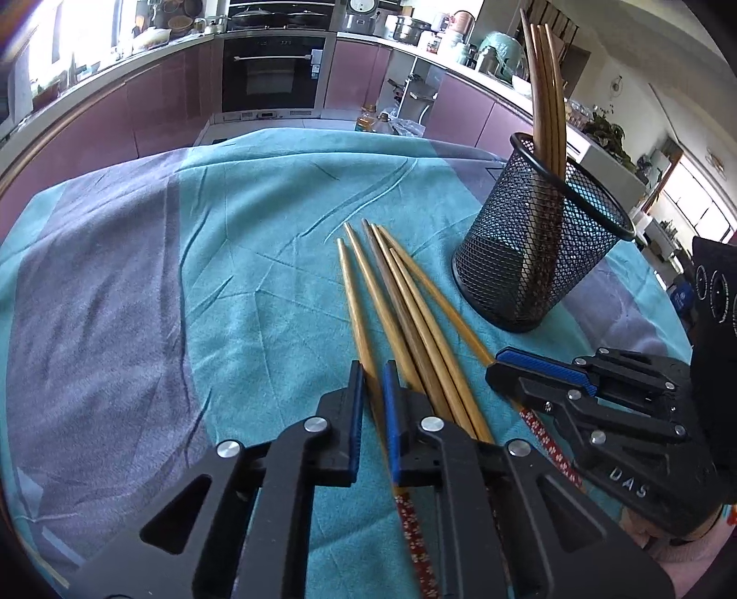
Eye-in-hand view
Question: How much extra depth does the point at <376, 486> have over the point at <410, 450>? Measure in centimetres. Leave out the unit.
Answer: 2.8

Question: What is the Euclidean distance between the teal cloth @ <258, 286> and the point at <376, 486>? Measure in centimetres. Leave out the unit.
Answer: 11.3

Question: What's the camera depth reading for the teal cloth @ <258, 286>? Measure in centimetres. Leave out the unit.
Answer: 14.2

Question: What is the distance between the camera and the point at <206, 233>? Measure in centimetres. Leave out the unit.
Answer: 15.1

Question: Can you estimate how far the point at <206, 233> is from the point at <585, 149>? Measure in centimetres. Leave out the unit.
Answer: 81.7

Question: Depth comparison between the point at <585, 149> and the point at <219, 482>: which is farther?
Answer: point at <585, 149>

